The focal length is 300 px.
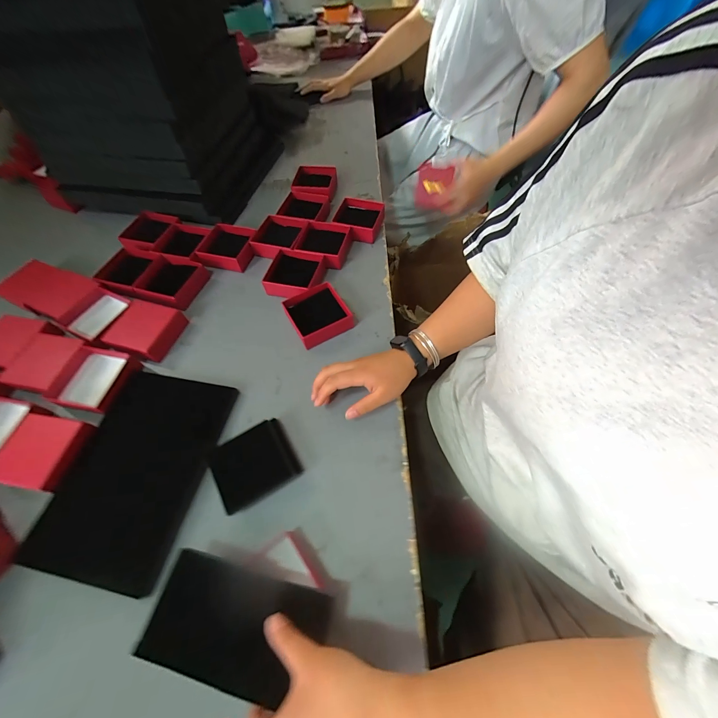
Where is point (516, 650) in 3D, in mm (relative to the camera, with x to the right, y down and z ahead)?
(131, 243, 254)

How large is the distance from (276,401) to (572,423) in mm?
352

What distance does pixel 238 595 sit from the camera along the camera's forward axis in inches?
11.99

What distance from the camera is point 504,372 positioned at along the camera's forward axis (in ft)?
0.95

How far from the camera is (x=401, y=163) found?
101.4 cm

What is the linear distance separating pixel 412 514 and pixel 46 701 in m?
0.42

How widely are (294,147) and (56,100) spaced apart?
463mm

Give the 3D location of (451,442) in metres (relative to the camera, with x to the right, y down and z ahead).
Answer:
(0.147, 0.134, 0.484)

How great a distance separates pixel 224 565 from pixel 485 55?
1081mm

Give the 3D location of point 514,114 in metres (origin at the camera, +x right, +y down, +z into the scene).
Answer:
(0.399, -0.628, 0.780)

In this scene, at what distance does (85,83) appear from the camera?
0.50 meters

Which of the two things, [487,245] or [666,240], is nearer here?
[666,240]

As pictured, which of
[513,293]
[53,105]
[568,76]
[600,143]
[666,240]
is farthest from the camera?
[568,76]

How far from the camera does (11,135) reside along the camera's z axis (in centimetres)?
78.6

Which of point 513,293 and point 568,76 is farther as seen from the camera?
point 568,76

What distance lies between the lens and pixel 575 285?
21.8cm

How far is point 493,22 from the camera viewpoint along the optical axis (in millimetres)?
637

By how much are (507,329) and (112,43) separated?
27.24 inches

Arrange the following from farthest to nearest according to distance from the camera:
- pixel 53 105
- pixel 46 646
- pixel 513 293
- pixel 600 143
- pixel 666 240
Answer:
pixel 53 105, pixel 46 646, pixel 513 293, pixel 600 143, pixel 666 240

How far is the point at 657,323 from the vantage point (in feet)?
0.62

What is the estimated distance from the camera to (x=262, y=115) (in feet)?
2.52

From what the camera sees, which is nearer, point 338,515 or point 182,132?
point 338,515

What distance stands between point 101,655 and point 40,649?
0.06 m
